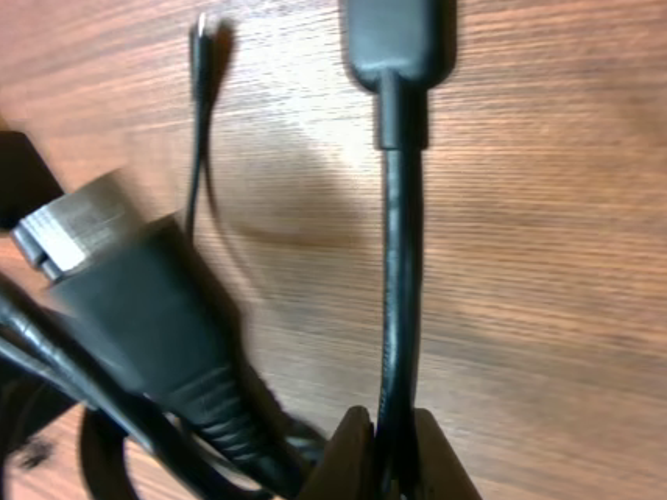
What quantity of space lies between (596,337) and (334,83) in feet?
0.551

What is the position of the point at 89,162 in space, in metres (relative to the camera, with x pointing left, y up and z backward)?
(0.163, 0.059, -0.362)

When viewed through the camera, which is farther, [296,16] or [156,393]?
[296,16]

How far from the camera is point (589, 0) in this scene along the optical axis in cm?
17.9

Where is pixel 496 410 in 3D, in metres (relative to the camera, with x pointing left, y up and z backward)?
(-0.079, -0.078, -0.238)

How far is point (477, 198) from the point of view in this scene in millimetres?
220

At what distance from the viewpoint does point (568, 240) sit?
0.202 metres

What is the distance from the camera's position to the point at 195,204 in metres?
0.316

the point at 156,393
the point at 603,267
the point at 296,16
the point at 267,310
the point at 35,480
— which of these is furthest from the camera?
the point at 35,480

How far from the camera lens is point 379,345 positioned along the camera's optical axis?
26.6cm

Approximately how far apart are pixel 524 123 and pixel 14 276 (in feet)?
1.402

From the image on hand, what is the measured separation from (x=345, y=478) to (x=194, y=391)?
98mm

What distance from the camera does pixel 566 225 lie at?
20.1cm

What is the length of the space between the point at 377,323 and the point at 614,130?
144mm

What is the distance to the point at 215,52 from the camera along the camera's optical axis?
28.2 cm

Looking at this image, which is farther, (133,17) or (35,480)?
(35,480)

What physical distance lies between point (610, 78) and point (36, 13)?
35.9 centimetres

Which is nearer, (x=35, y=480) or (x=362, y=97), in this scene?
(x=362, y=97)

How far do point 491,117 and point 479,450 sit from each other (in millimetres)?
163

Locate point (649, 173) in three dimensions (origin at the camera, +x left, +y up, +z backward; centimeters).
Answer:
(-12.1, 2.9, -18.0)

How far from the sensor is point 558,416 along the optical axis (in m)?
0.221

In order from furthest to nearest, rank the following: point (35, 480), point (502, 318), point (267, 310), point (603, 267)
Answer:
1. point (35, 480)
2. point (267, 310)
3. point (502, 318)
4. point (603, 267)

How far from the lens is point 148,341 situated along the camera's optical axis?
0.497 feet
